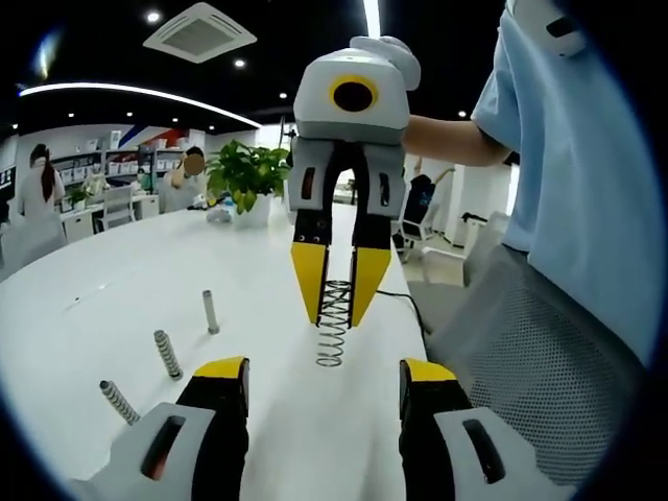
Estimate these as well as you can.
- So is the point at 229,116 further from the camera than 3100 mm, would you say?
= Yep.
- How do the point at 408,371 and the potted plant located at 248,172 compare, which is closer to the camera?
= point at 408,371
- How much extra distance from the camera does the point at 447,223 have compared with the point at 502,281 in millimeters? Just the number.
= 4181
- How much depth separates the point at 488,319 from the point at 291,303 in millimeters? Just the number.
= 146
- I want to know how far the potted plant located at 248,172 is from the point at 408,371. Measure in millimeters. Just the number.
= 731
